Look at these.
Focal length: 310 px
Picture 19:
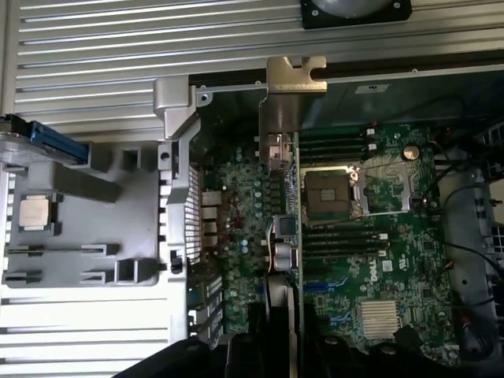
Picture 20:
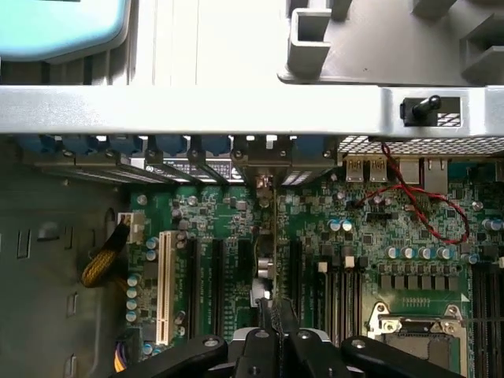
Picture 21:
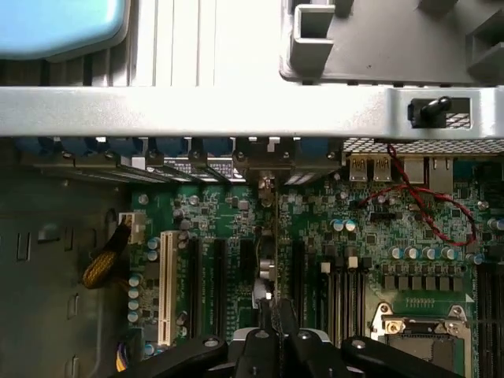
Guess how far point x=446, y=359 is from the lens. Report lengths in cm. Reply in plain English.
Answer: Point x=446, y=359 lies at roughly 23.7 cm from the camera.
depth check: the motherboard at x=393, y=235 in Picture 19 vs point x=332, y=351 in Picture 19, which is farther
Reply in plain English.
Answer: Of the motherboard at x=393, y=235 in Picture 19 and point x=332, y=351 in Picture 19, the more remote from the camera is the motherboard at x=393, y=235 in Picture 19.
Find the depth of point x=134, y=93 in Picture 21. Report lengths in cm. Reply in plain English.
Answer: Point x=134, y=93 in Picture 21 lies at roughly 10.1 cm from the camera.
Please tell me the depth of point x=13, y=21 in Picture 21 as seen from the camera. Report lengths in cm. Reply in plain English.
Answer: The camera is separated from point x=13, y=21 in Picture 21 by 24.3 cm.
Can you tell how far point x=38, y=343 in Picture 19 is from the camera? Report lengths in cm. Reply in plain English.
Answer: Point x=38, y=343 in Picture 19 has a depth from the camera of 43.3 cm.
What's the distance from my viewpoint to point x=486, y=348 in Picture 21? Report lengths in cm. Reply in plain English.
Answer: In camera coordinates, point x=486, y=348 in Picture 21 has a depth of 23.5 cm.
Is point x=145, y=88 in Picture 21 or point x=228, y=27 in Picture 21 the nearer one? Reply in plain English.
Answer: Comparing how far point x=145, y=88 in Picture 21 and point x=228, y=27 in Picture 21 are from the camera, the nearer is point x=145, y=88 in Picture 21.
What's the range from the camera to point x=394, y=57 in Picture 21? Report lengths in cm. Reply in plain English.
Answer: The distance between the lens and point x=394, y=57 in Picture 21 is 26.5 cm.
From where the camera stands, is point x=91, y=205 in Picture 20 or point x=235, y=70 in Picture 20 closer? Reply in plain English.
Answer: Comparing point x=91, y=205 in Picture 20 with point x=235, y=70 in Picture 20, the nearer to the camera is point x=91, y=205 in Picture 20.
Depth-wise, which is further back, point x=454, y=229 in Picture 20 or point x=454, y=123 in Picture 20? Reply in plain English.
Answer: Comparing how far point x=454, y=229 in Picture 20 and point x=454, y=123 in Picture 20 are from the camera, the farther is point x=454, y=229 in Picture 20.
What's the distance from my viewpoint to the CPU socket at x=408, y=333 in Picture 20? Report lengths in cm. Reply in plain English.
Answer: Relative to the camera, the CPU socket at x=408, y=333 in Picture 20 sits at a depth of 23.9 cm.
